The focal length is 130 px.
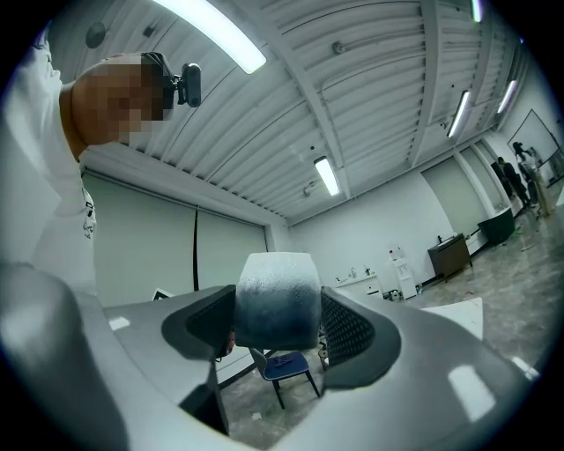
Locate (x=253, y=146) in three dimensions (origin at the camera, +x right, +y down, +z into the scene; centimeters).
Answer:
(-38.0, -108.2, 171.4)

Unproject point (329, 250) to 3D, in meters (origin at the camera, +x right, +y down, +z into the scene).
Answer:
(1.384, 0.784, 3.592)

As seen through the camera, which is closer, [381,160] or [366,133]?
[366,133]

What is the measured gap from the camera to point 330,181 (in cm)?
219.0

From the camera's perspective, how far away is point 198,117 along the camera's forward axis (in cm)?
113.4

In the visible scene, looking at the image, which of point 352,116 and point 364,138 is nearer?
point 352,116

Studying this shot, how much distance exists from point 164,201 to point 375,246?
4485 mm

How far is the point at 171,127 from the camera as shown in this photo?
1.099m

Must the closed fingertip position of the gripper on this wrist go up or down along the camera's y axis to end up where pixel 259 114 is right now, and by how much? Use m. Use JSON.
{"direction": "up", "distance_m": 1.345}

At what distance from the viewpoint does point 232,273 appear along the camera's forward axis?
2223 mm

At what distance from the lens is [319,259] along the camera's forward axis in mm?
3685

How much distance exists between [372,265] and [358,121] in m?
3.138

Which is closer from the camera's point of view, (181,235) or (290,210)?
(181,235)

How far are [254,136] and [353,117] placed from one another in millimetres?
1476

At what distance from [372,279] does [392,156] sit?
9.497ft

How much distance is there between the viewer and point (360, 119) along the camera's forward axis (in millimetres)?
1522

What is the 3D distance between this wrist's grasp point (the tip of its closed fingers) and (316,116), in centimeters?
182.1

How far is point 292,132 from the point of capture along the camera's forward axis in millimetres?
1636

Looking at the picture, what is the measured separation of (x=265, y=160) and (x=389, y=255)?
3.510 meters

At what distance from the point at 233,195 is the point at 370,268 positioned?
3651 millimetres

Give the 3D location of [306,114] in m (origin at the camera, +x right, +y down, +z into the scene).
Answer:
(0.335, -1.392, 1.419)

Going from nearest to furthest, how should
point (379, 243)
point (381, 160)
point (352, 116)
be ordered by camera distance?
point (352, 116) → point (381, 160) → point (379, 243)

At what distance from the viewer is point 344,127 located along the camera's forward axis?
1643 mm

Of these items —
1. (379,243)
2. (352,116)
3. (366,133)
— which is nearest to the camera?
(352,116)

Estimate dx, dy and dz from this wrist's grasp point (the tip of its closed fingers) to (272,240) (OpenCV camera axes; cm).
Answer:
(-18.3, 38.2, 324.6)

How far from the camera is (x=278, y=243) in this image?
136.52 inches

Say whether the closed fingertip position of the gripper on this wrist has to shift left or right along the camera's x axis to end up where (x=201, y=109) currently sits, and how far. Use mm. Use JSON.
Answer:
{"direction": "left", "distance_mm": 856}
